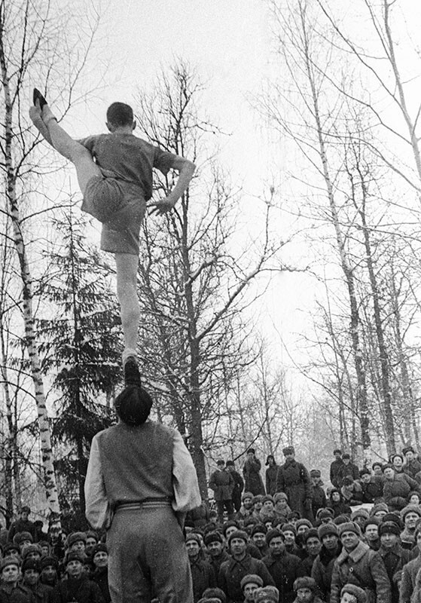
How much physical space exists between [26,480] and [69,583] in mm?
23760

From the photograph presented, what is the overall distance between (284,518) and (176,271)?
6255 mm

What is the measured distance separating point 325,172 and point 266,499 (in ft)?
35.3

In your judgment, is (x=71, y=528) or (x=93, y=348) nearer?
(x=71, y=528)

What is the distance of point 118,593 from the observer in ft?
9.56

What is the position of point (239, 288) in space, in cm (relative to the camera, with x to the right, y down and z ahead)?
(68, -31, 1427)

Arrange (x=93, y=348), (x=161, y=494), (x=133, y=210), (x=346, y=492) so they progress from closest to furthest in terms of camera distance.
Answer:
(x=161, y=494)
(x=133, y=210)
(x=346, y=492)
(x=93, y=348)

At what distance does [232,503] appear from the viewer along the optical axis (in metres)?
14.6

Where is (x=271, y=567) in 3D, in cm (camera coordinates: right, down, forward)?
(85, 370, 855)

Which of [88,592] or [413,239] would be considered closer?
[88,592]

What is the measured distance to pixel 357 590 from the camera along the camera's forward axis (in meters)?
6.79

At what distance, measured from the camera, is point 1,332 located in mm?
20859

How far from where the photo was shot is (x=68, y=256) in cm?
1778

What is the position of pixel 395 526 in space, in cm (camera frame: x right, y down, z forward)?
(229, 279, 760)

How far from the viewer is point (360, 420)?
17.8 metres

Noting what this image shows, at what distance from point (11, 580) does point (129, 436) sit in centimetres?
604

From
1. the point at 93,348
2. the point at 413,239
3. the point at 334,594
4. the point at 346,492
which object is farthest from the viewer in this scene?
the point at 93,348

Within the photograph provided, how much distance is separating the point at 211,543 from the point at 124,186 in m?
6.61

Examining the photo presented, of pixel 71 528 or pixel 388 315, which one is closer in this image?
pixel 71 528

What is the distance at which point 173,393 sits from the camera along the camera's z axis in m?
13.3

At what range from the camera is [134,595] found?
291 centimetres

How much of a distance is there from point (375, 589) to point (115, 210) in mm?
5695

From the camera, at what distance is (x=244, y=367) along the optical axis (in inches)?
570
